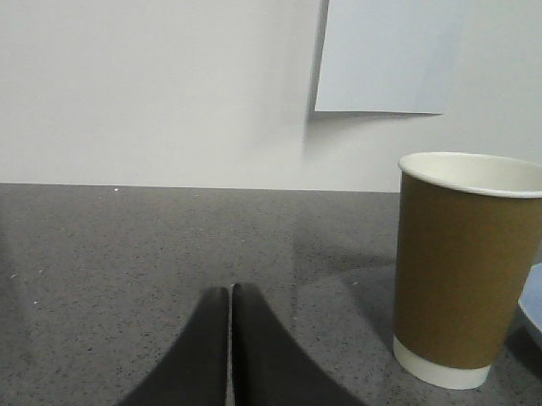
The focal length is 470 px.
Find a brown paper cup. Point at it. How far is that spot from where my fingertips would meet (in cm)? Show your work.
Where the fingertips would meet: pixel (229, 316), depth ≈ 12.0 cm
Brown paper cup: pixel (471, 207), depth ≈ 24.3 cm
Ahead = object depth − fingertip depth = 24.3 − 12.0 = 12.3 cm
Right of the fingertips ≈ 12.4 cm
Down from the fingertips ≈ -2.6 cm
Straight-line distance = √(ahead² + right² + down²) = √(12.3² + 12.4² + (-2.6)²) = 17.7 cm
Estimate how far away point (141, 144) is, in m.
0.650
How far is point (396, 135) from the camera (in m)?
0.653
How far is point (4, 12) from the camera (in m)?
0.587
